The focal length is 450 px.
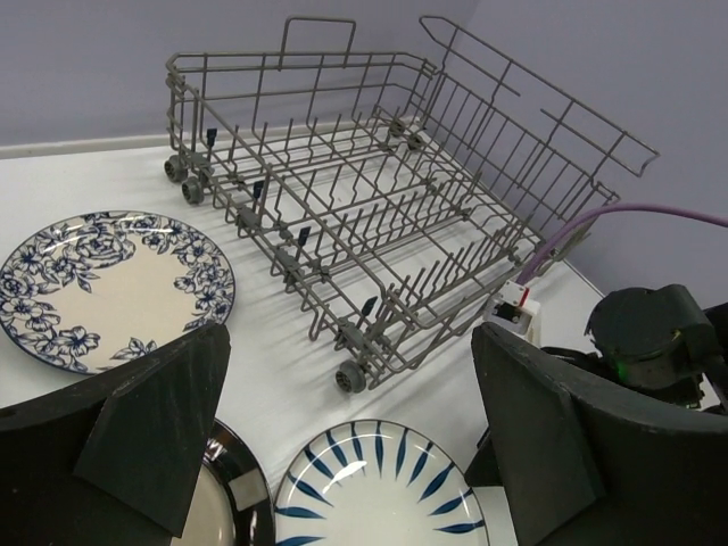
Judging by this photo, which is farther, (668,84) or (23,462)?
(668,84)

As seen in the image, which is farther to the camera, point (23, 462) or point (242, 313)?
point (242, 313)

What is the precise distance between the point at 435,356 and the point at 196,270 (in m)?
0.303

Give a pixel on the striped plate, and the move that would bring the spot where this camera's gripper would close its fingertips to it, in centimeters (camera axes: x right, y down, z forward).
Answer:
[381,489], offset (1.9, 18.3, 27.0)

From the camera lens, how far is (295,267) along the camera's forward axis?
0.463 metres

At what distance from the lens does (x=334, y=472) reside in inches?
16.36

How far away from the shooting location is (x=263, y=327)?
1.630ft

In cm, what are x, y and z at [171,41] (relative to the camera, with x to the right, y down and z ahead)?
(-25.7, -31.2, 57.8)

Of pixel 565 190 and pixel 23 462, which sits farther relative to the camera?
pixel 565 190

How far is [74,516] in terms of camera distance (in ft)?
0.239

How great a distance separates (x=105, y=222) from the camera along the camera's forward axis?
1.635 feet

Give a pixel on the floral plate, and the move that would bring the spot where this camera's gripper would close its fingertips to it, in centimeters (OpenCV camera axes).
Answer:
(108, 284), offset (-26.4, -1.0, 31.1)

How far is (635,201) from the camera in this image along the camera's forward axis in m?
0.751

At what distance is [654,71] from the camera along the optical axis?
0.682m

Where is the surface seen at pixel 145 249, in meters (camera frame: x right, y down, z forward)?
(-0.253, -0.034, 0.504)

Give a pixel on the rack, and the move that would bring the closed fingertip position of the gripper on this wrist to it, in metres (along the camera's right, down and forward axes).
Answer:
[387,193], offset (0.037, -0.149, 0.540)

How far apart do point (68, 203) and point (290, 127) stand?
0.341m

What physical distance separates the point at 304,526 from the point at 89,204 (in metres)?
0.438

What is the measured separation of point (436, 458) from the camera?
0.456 metres

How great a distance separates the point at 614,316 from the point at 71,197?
0.586 m
